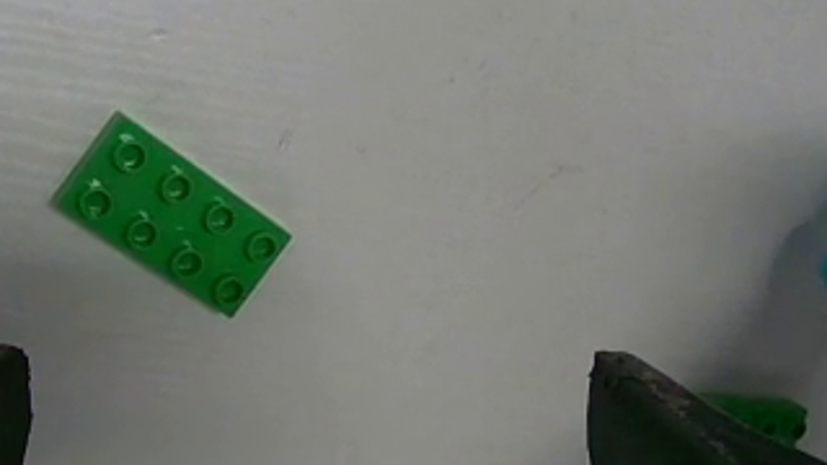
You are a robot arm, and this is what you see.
How far in front of the end effector tip, along its axis, is the green plate brick seen at <138, 195> (cm)?
Answer: 11.4 centimetres forward.
How far apart sideways are the gripper tips and the green plate brick seen at <138, 195>, and in what direction (cm)?
Answer: 5.3 centimetres to the left.
